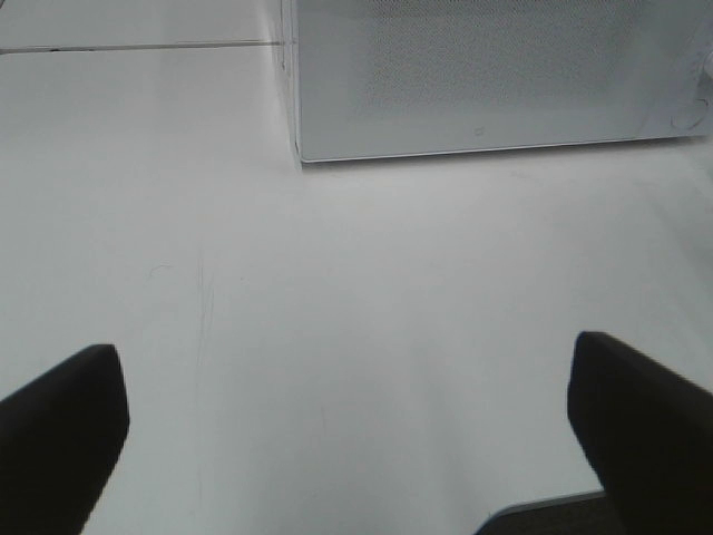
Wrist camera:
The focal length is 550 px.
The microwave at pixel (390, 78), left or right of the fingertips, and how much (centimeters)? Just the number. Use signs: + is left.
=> -3.6
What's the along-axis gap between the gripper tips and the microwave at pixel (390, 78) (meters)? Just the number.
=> 0.379
